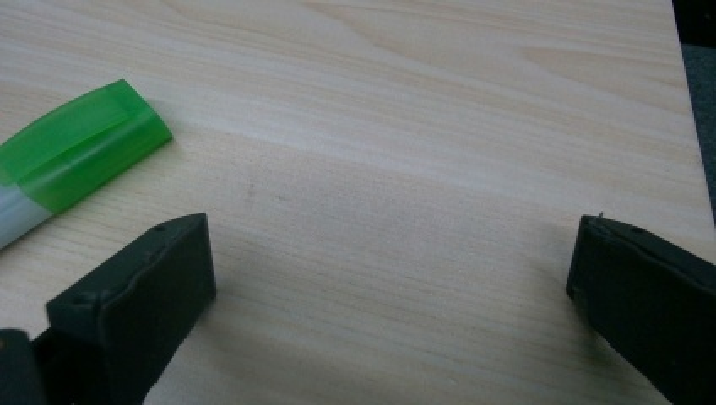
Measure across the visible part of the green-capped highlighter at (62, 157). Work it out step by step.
Actual span ≈ 2.4 cm
Endpoints: (38, 120), (87, 193)
Span in pixels = √((87 − 38)² + (193 − 120)²) = 88 px
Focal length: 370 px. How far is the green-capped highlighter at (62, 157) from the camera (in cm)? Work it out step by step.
Distance from the camera = focal length × actual span ÷ span in pixels = 370 × 2.4 ÷ 88 = 10.1 cm
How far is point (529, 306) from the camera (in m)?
0.10
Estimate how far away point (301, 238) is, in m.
0.10
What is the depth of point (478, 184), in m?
0.11
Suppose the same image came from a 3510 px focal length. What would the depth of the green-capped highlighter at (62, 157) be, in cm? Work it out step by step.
Distance from the camera = focal length × actual span ÷ span in pixels = 3510 × 2.4 ÷ 88 = 95.7 cm
